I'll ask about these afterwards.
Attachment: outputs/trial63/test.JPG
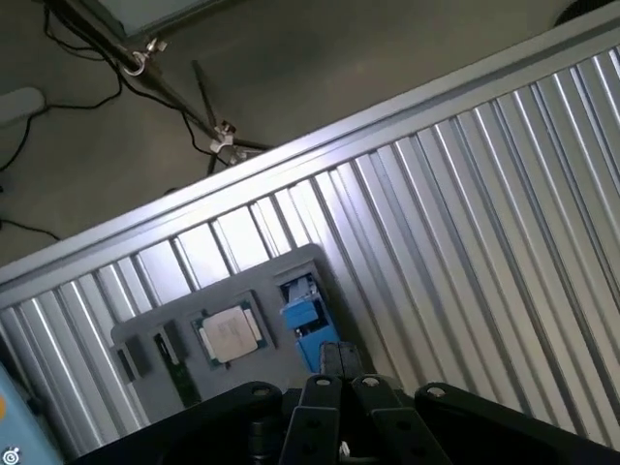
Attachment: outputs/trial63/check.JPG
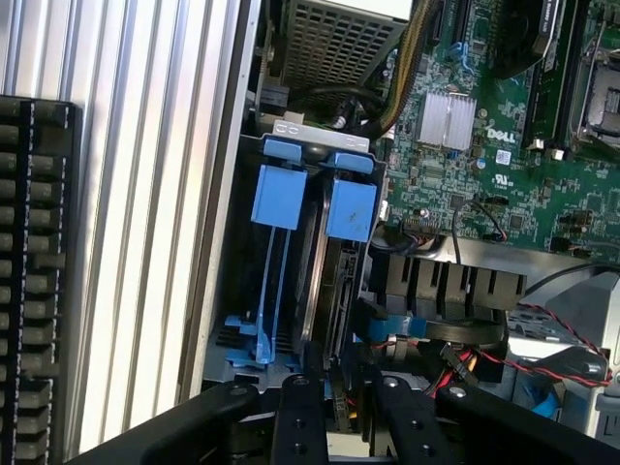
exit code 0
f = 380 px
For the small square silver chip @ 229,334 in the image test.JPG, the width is five centimetres.
